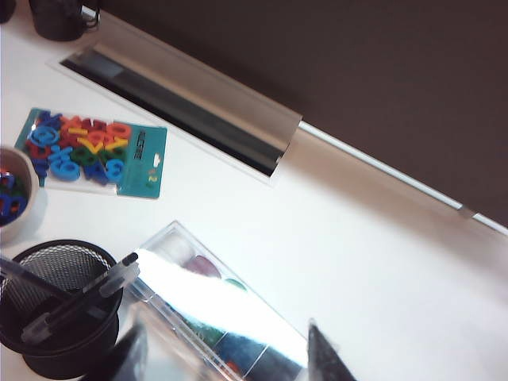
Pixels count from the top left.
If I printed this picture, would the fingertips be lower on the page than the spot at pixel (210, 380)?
No.
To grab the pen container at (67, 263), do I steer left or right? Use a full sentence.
Relative to my fingers, the pen container at (67, 263) is on my left.
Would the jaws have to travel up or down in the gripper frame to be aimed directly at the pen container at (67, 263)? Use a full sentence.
To aim directly at the pen container at (67, 263), the end effector must shift, in its own frame, down.
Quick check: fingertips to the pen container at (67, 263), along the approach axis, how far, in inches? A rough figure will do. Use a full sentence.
For the fingertips to be even with the pen container at (67, 263), the arm must advance 7 inches.
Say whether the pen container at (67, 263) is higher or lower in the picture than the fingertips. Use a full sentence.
The pen container at (67, 263) is higher in the picture.
